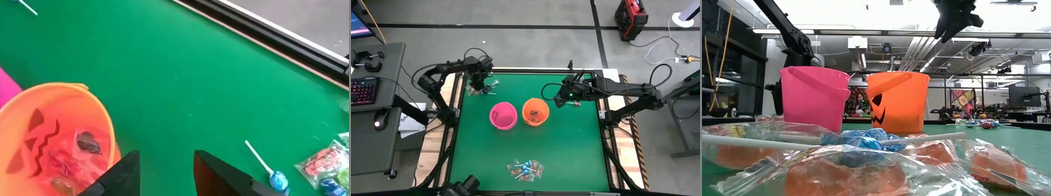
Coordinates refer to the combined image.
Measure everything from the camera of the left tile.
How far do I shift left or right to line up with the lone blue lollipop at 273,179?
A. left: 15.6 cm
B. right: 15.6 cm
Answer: B
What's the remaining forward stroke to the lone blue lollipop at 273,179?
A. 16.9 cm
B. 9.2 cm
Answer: A
